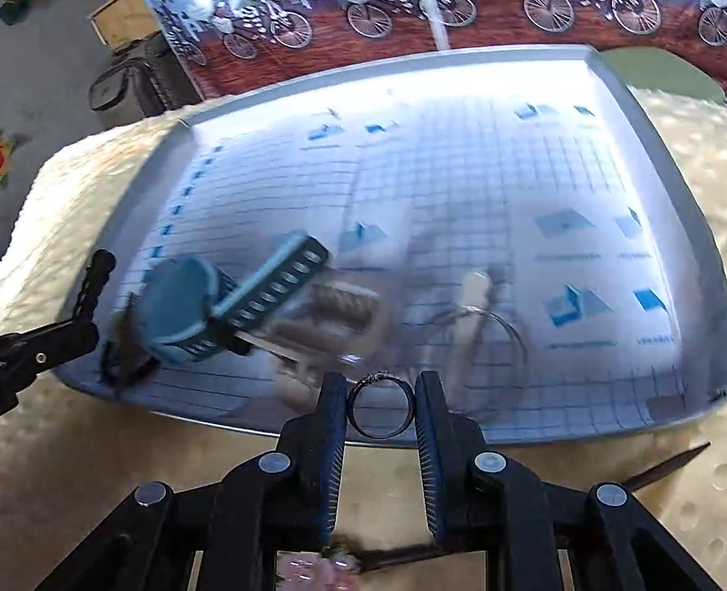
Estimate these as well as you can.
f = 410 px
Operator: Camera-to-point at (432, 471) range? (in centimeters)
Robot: 7.7 centimeters
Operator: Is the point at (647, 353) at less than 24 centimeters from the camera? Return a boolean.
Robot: True
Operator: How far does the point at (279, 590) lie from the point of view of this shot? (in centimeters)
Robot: 12.6 centimeters
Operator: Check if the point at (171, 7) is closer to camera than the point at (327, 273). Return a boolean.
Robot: False
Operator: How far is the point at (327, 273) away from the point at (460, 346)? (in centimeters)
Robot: 6.1 centimeters
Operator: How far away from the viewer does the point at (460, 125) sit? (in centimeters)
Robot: 24.0 centimeters
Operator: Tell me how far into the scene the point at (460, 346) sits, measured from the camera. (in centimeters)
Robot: 16.1 centimeters
